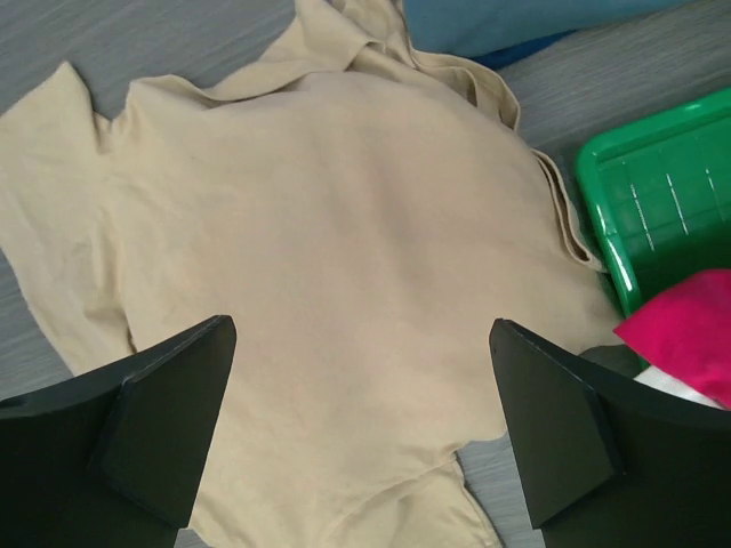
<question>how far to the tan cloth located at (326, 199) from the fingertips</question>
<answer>My estimate: 250mm.</answer>
